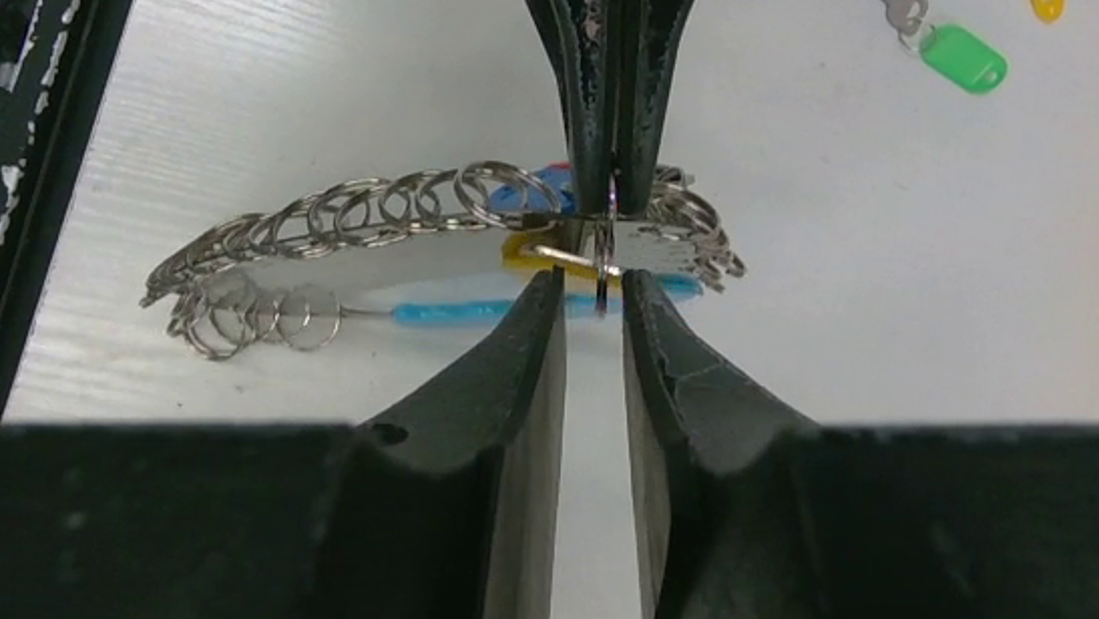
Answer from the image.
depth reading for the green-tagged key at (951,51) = 14.6 inches
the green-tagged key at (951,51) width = 0.9 inches
